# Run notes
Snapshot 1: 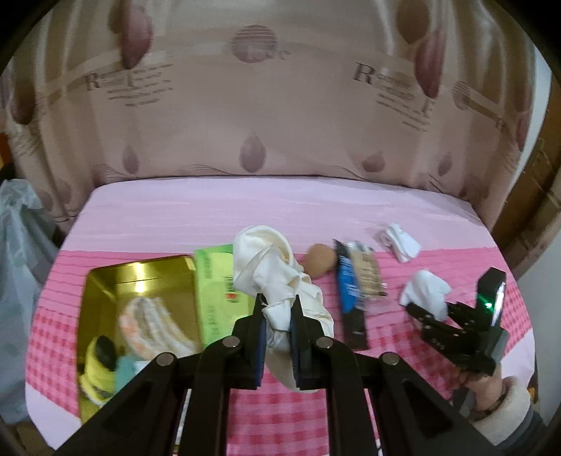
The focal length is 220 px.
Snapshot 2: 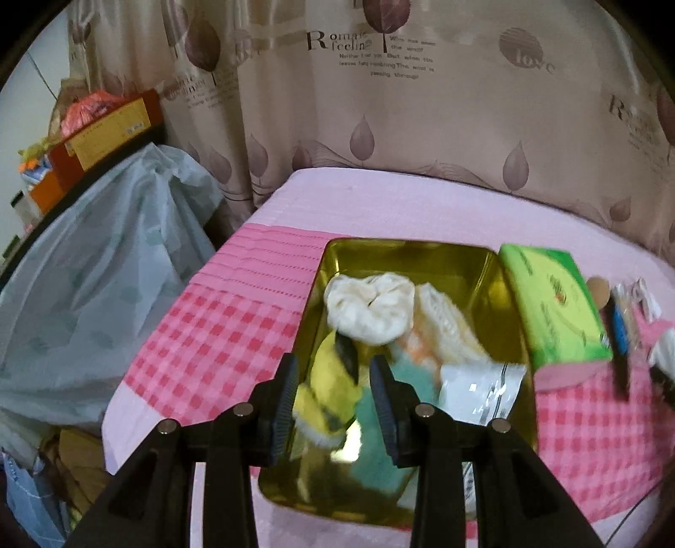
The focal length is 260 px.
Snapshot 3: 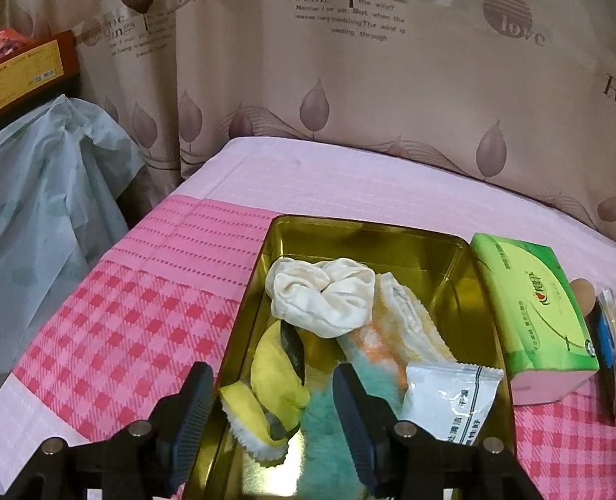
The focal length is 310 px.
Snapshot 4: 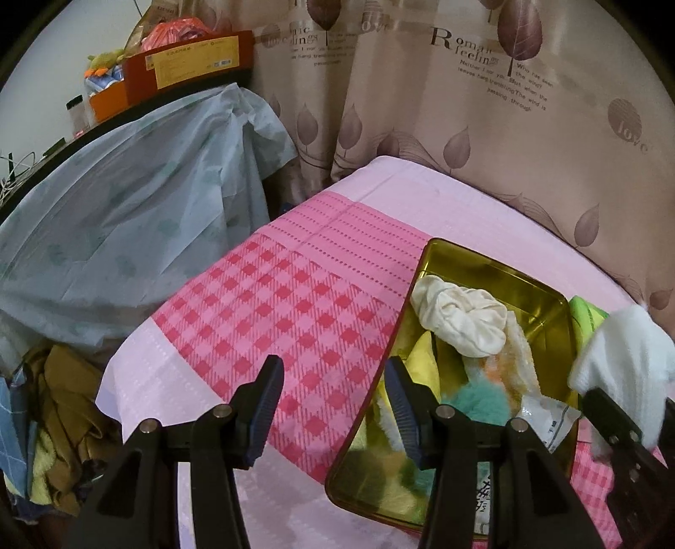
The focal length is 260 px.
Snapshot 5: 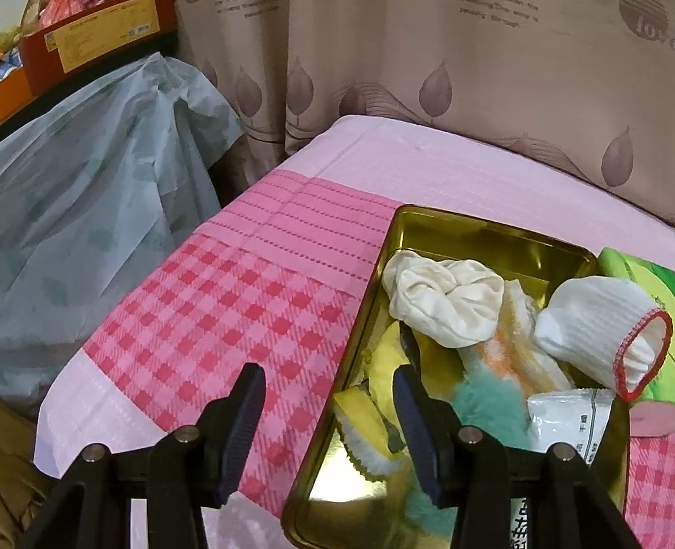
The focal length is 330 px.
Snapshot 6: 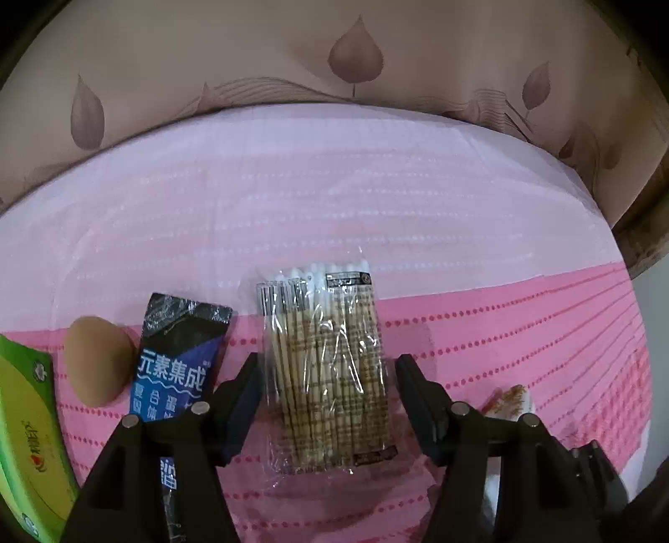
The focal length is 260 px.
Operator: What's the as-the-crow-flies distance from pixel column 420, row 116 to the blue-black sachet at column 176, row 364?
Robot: approx. 31.1 centimeters
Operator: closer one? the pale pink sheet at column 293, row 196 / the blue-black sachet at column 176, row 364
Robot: the blue-black sachet
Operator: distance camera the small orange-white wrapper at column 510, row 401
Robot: approx. 10.2 centimeters
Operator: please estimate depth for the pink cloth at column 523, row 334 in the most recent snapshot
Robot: approx. 13.8 centimeters
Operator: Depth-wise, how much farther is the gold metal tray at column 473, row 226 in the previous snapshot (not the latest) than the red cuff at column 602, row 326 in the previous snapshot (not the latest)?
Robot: approx. 11.1 centimeters
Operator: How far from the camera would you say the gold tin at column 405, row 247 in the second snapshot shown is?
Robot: approx. 25.0 centimeters
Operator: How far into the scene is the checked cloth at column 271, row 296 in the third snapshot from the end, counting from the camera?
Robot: approx. 24.6 centimeters
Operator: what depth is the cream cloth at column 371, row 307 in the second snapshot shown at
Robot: approx. 18.4 centimeters
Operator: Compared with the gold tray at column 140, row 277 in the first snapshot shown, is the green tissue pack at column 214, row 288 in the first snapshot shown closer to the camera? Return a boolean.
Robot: true
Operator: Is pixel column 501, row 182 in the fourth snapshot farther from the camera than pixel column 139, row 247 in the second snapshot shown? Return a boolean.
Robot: false
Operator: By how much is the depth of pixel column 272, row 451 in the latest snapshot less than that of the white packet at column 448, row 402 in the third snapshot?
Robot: 3.7 centimeters
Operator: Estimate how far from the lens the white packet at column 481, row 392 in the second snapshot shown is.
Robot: approx. 13.3 centimeters
